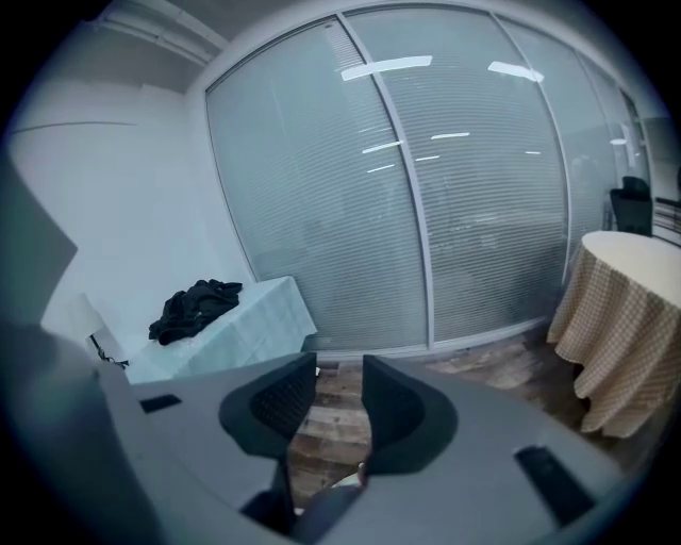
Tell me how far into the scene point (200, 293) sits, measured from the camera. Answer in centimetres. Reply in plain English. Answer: 60.4 centimeters.
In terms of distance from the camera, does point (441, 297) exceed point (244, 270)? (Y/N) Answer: N
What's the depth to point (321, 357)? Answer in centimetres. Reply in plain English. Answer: Point (321, 357) sits about 120.6 centimeters away.
